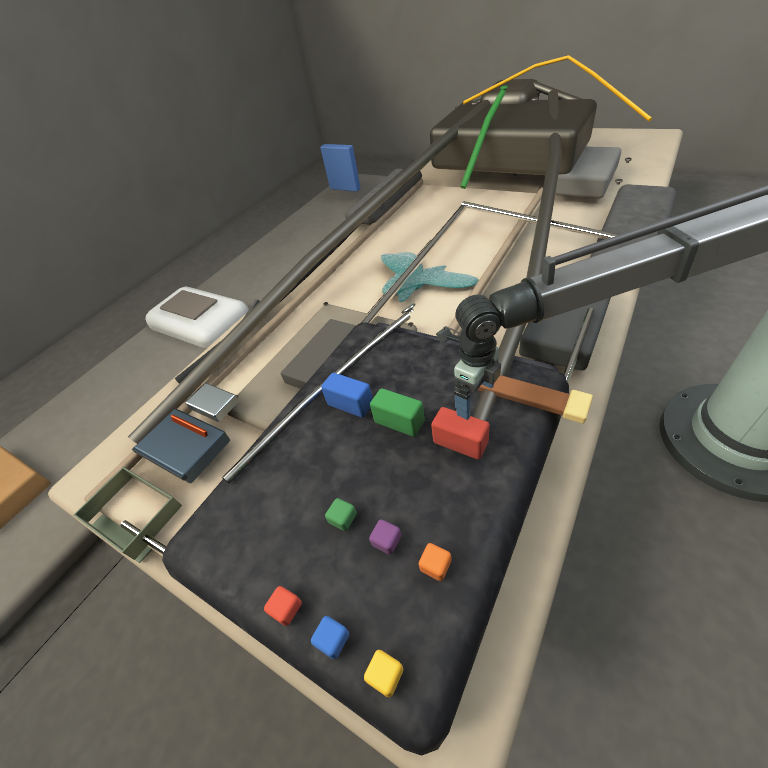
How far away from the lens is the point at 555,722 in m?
1.062

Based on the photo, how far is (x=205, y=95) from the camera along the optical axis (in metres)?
2.988

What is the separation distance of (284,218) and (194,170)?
0.705 metres

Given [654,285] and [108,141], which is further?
[108,141]

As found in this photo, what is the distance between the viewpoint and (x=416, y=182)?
222.7 centimetres

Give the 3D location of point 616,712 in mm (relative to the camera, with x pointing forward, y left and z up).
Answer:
(1058, -593, -838)

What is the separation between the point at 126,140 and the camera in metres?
2.633

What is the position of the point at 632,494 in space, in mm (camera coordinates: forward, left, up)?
(1428, -855, -380)

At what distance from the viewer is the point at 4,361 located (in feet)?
7.896

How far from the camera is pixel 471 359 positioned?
780mm

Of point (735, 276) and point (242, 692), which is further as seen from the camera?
point (735, 276)

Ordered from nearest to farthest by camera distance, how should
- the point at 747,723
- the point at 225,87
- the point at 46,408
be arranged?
the point at 747,723 → the point at 46,408 → the point at 225,87

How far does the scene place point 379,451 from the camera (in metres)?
1.004

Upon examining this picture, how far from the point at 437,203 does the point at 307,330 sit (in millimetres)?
1092

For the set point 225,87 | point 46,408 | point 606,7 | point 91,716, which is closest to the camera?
point 91,716

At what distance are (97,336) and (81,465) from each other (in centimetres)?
163.0

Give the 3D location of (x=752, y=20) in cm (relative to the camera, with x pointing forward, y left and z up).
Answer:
(228.1, -202.6, 199.9)

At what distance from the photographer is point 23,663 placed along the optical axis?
4.405 feet

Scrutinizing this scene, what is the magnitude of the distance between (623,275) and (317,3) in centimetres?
394.6

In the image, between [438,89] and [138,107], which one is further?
[438,89]

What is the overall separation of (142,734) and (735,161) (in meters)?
4.161

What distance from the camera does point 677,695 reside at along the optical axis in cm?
106.2

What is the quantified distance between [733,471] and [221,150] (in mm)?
3695
